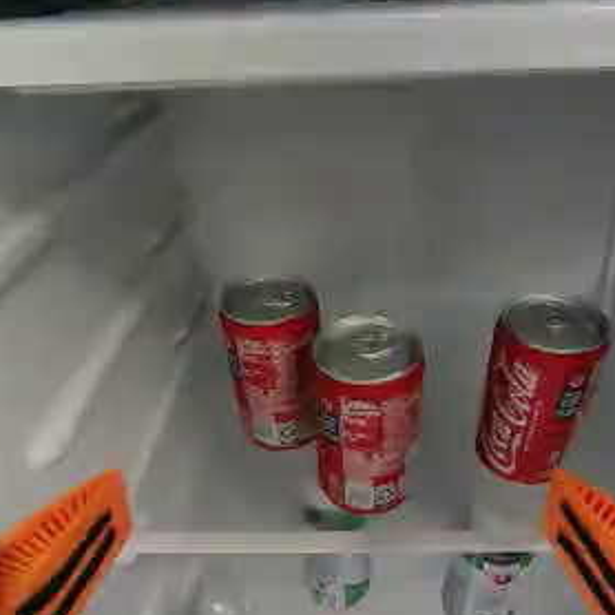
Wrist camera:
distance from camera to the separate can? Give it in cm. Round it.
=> ~27 cm
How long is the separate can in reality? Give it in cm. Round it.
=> ~11 cm
